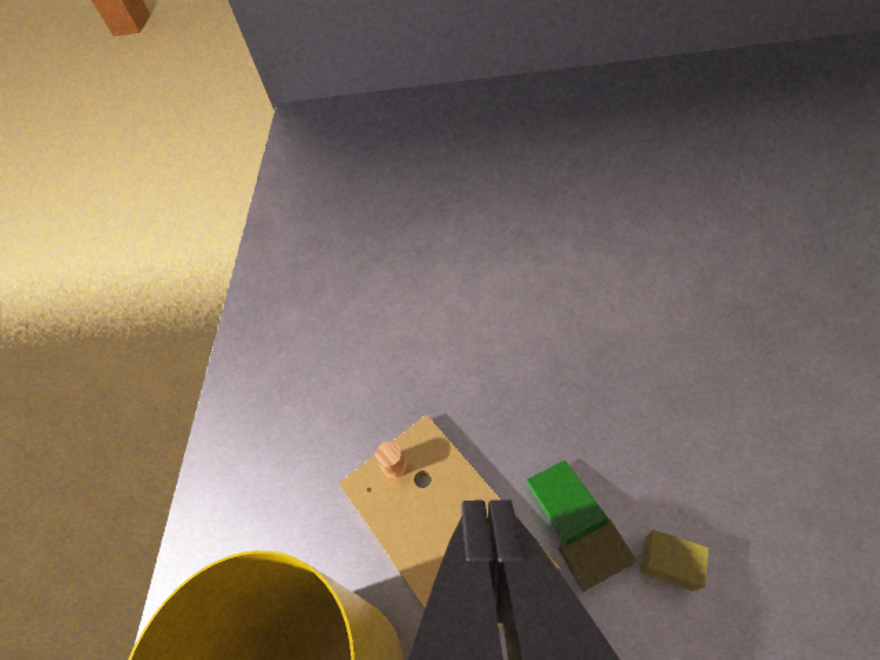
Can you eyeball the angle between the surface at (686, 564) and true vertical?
~90 deg
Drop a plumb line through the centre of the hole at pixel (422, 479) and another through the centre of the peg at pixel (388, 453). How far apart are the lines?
~3.5 cm
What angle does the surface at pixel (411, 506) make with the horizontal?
~0 deg
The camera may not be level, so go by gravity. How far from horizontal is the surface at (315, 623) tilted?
~0 deg
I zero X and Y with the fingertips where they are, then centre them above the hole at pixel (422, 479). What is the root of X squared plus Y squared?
~15.0 cm
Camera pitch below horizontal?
~56 deg
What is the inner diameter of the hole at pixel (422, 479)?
~1.9 cm
